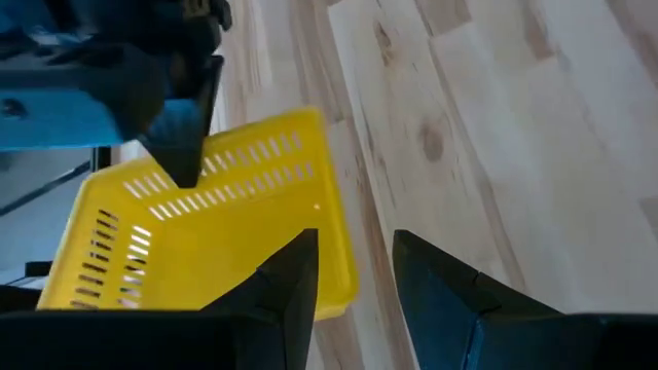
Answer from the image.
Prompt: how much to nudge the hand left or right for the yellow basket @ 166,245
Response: 132 millimetres to the left

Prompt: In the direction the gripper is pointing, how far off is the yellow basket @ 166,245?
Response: around 117 millimetres

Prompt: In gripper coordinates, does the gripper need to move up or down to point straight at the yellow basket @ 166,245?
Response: down

